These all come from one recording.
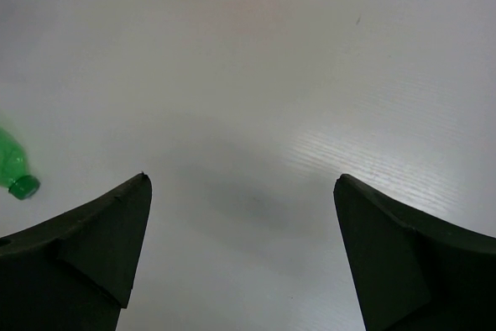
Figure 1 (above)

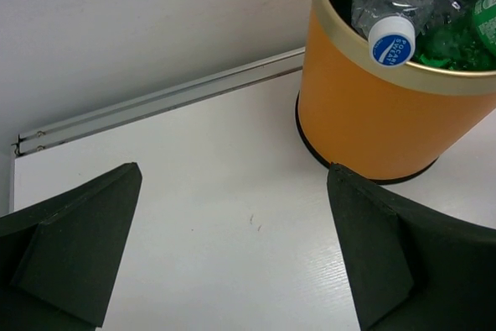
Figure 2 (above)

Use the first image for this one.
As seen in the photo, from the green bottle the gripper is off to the right.
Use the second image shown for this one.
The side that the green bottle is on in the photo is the right.
